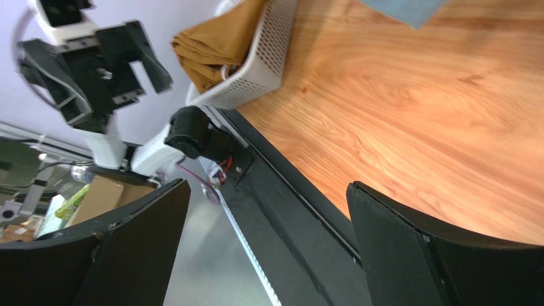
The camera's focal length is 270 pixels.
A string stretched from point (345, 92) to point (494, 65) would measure 18.3 cm.
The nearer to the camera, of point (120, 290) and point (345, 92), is point (120, 290).
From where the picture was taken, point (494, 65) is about 27.4 cm away.
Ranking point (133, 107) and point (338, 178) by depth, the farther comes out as point (133, 107).
